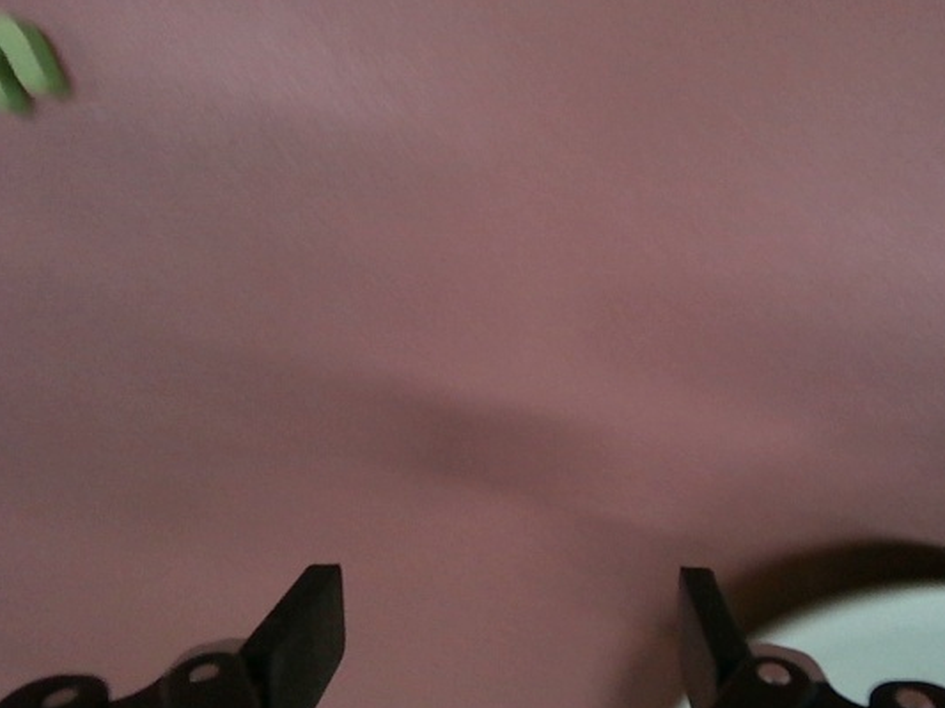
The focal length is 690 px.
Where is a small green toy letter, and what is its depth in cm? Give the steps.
Pixel: (20, 68)
Endpoints: (23, 22), (23, 112)
Size in pixels = 112 − 22 = 90 px
Actual size ≈ 2.7 cm
Depth = focal length × actual size / size in pixels = 690 × 2.7 / 90 = 20.7 cm
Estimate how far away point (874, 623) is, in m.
0.23
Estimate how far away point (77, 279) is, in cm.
23.0
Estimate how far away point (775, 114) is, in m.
0.20
